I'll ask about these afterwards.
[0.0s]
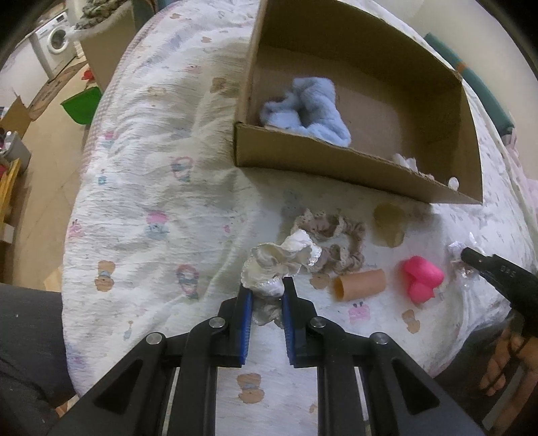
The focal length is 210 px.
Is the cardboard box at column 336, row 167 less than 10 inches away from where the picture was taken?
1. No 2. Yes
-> 2. Yes
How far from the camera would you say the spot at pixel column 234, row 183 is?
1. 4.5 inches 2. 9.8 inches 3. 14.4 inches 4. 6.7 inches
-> 4. 6.7 inches
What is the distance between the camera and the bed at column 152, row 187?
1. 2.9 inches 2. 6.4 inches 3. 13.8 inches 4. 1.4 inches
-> 2. 6.4 inches
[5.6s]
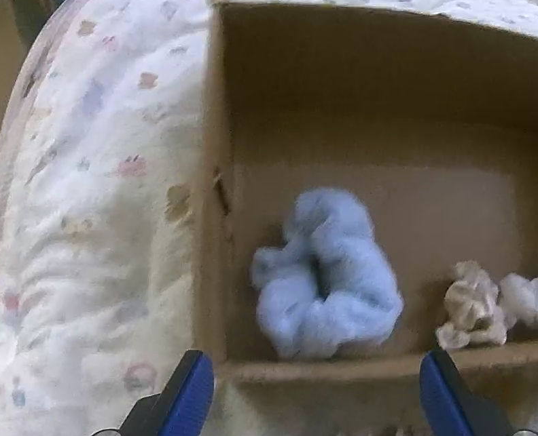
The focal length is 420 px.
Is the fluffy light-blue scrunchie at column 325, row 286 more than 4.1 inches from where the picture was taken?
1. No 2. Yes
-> 2. Yes
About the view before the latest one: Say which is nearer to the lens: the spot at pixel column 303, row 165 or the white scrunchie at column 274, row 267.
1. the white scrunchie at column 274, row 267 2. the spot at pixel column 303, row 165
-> 1. the white scrunchie at column 274, row 267
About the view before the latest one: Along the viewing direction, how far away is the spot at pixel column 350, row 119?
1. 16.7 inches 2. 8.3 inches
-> 2. 8.3 inches
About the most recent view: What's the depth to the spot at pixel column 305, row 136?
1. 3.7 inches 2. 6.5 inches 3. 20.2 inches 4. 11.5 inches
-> 4. 11.5 inches
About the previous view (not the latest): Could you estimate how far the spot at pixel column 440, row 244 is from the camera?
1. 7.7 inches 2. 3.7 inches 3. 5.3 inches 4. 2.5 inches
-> 1. 7.7 inches
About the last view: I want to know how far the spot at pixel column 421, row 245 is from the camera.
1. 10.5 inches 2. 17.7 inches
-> 1. 10.5 inches
